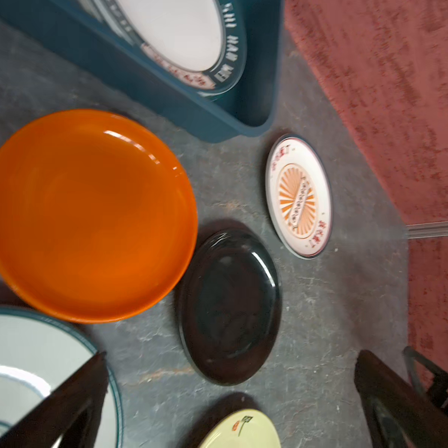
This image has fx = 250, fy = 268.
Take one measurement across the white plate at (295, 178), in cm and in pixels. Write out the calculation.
True size ≈ 17.8 cm
Opposite edges: (291, 134), (306, 258)
Size in pixels = √((306 - 291)² + (258 - 134)²) = 125 px
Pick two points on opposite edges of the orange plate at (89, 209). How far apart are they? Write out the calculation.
True size ≈ 14.4 cm
Opposite edges: (88, 110), (88, 322)
Size in pixels = 322 - 110 = 212 px
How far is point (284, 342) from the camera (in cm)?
34.2
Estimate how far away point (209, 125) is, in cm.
23.6
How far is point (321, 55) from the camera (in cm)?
50.2
